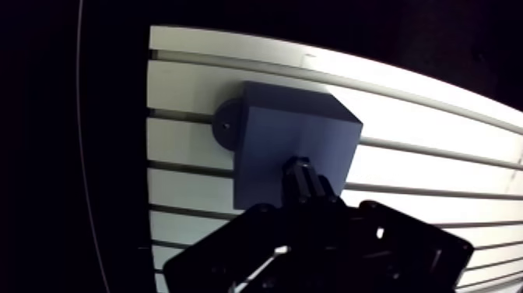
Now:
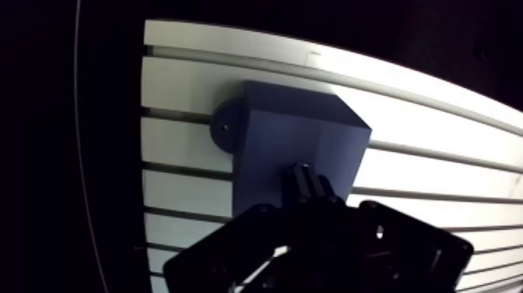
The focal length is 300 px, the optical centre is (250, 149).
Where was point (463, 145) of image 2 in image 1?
[456, 141]
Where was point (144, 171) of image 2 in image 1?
[149, 169]
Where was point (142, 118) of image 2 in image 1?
[148, 119]
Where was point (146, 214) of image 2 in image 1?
[151, 212]
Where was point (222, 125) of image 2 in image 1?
[223, 124]
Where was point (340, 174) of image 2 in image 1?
[333, 169]
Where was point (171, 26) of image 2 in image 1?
[174, 32]
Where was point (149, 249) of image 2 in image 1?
[153, 247]
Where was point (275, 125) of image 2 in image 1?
[273, 123]
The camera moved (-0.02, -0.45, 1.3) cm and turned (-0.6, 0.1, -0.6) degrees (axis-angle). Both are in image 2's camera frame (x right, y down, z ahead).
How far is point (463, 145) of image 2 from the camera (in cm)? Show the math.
Same point in image 1: (456, 141)
Lens distortion: too large to triangulate
Depth ~ 25.8 cm
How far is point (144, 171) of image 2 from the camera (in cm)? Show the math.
Same point in image 1: (149, 169)
Lens distortion: small
Without the rotation = (149, 169) rotated by (0.6, -0.1, 0.6) degrees = (148, 165)
Shift in y = 165 - 171 = -6 px, too small to triangulate
Depth ~ 25.5 cm
